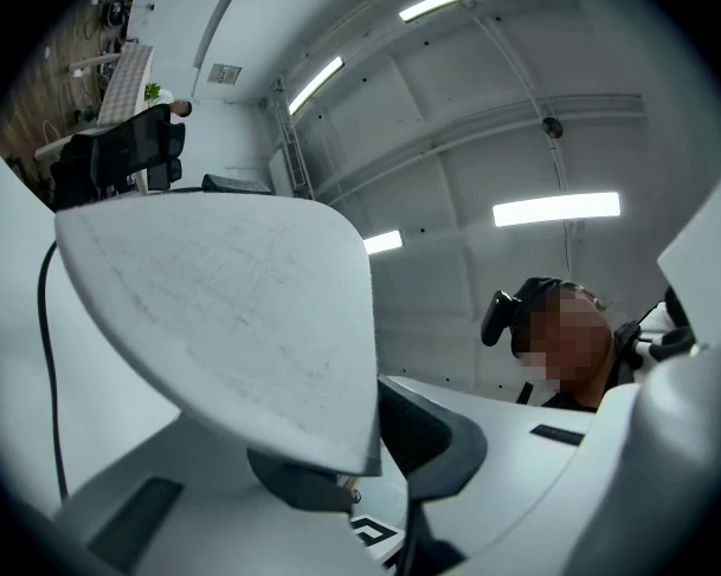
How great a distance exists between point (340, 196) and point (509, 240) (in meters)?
2.657

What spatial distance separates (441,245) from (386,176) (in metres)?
1.356

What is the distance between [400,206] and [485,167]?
4.336 ft

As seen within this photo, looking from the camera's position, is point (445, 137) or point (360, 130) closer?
point (445, 137)

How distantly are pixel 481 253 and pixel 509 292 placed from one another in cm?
72.4

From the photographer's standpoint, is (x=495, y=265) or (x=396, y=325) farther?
(x=396, y=325)

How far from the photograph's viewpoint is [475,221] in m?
2.069

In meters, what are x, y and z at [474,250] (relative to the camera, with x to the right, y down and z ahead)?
(1.612, -0.538, 2.254)

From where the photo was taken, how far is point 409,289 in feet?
10.347

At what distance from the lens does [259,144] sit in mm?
2836

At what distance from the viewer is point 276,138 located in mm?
2974

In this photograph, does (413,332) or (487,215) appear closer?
(487,215)

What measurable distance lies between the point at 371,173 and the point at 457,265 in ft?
6.415

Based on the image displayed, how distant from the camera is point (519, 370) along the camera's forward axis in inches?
91.00

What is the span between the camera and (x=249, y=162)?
2.738 meters

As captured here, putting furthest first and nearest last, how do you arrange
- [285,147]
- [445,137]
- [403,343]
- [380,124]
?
[403,343]
[285,147]
[380,124]
[445,137]

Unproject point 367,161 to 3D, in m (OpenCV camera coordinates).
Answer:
(0.100, -1.846, 2.273)

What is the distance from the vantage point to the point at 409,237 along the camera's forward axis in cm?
274.6

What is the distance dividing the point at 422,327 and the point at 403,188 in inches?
96.12

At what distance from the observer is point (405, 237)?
9.129ft

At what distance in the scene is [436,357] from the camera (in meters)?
3.290

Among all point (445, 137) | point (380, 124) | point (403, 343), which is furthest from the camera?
point (403, 343)

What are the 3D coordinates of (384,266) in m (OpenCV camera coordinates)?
(0.440, -0.397, 3.278)
